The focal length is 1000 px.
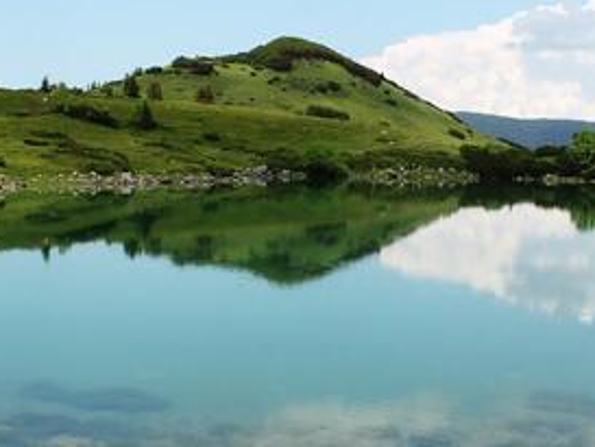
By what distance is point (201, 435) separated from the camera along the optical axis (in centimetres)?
4161

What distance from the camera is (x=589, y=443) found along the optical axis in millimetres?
41728

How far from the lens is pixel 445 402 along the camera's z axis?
158ft

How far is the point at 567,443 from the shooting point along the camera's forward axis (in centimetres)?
4157

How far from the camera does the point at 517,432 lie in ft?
141

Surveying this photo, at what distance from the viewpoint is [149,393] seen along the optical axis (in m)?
49.1
